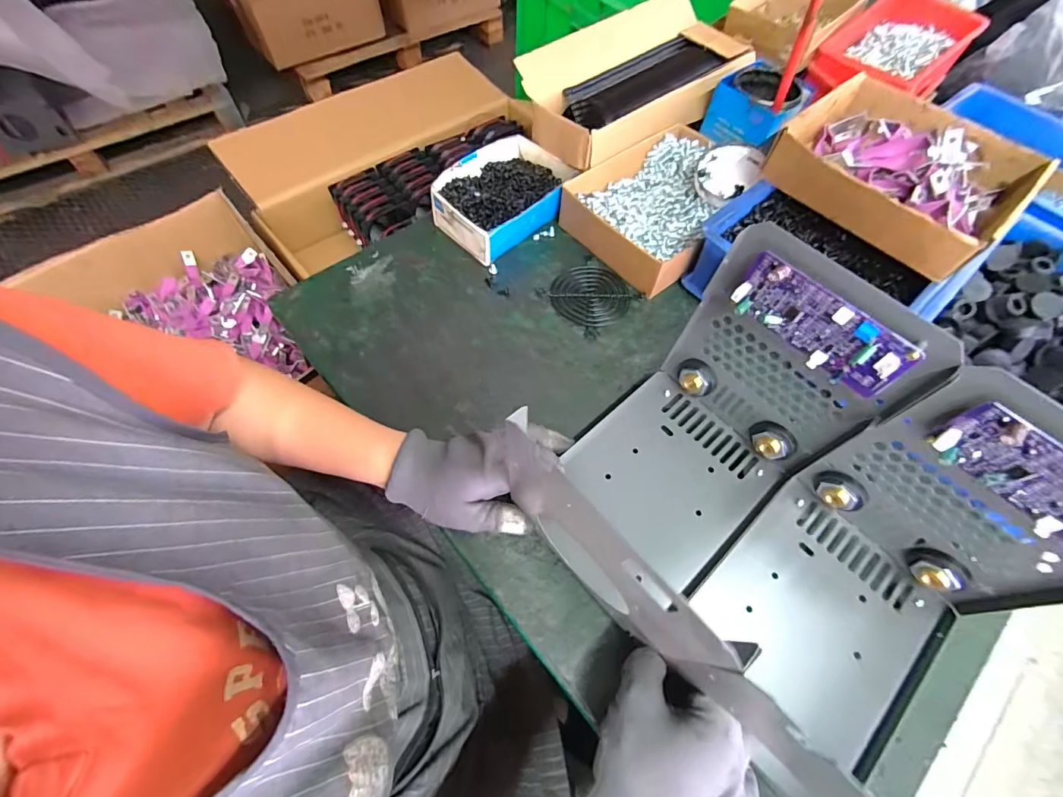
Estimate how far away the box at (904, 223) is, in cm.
47.2
